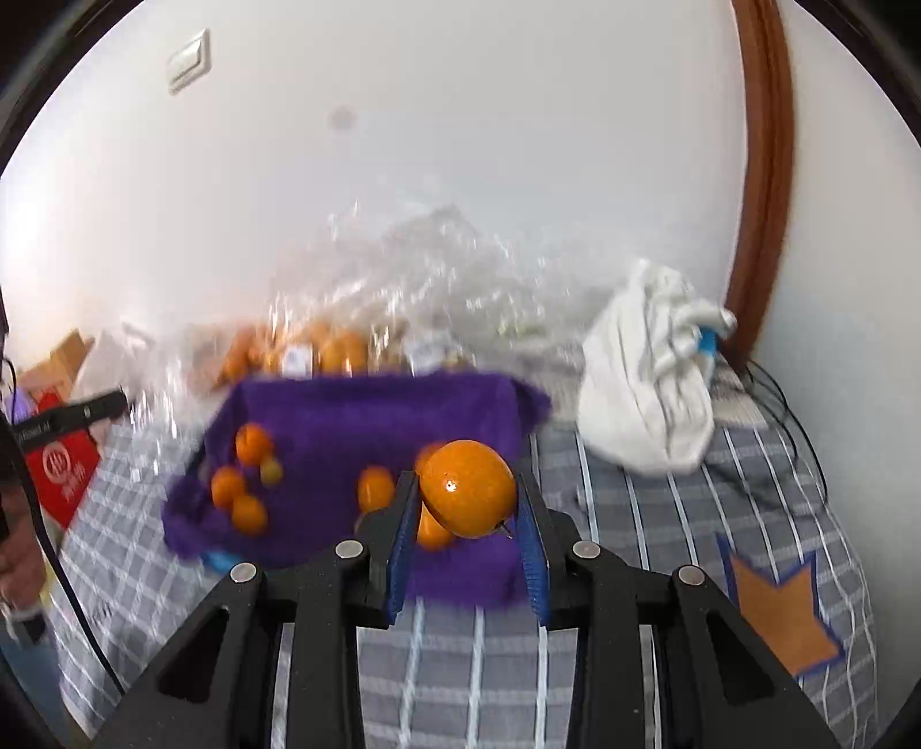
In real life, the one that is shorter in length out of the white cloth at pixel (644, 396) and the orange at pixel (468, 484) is the orange.
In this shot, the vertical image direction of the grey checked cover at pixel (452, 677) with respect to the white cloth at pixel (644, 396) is down.
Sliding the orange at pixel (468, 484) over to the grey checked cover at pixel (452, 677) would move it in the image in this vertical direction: down.
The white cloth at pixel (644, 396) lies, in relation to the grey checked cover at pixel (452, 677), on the right side of it in the image.
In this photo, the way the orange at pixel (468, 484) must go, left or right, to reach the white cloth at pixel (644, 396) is right.
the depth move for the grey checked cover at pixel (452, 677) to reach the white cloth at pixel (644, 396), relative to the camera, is farther
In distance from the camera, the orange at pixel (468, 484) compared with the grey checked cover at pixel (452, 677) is closer.
